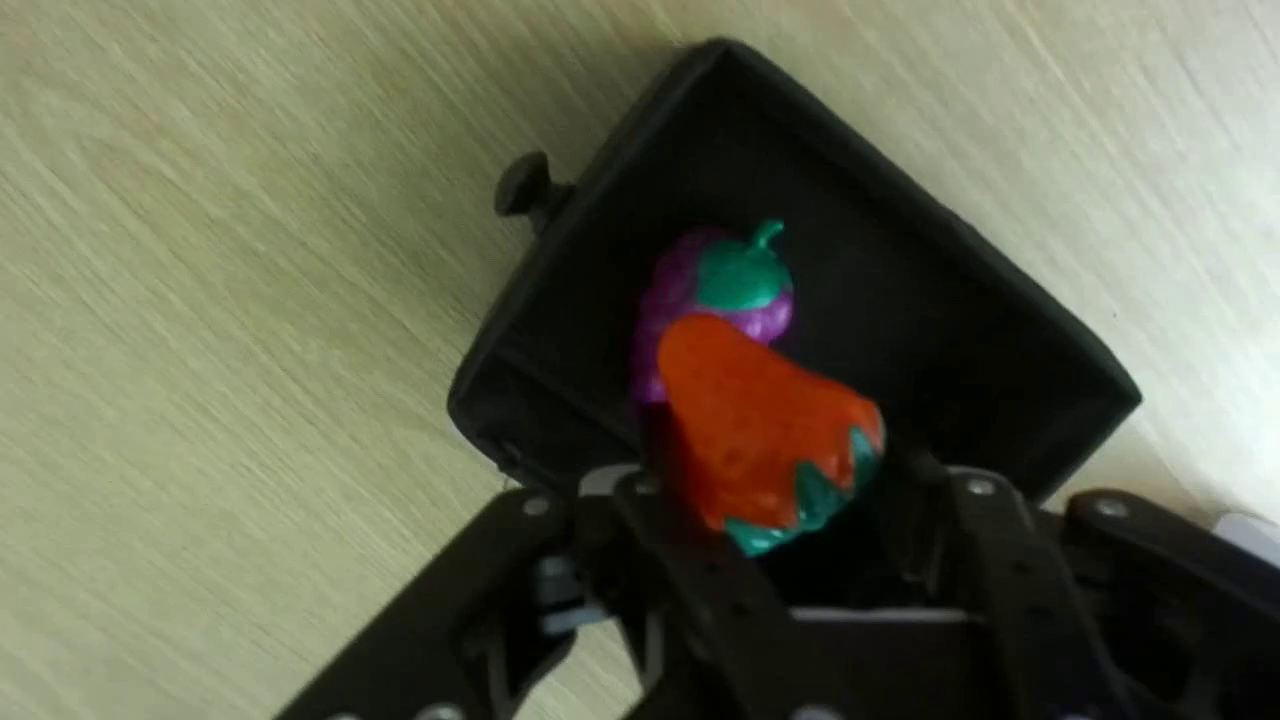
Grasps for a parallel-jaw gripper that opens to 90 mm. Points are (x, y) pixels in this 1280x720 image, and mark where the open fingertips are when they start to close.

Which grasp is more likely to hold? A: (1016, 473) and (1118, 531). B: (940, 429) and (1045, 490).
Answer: B

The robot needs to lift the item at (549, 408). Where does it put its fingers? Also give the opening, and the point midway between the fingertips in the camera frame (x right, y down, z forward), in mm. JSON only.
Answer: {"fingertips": [[874, 227], [933, 165]], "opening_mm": 27, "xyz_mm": [90, -57, 251]}

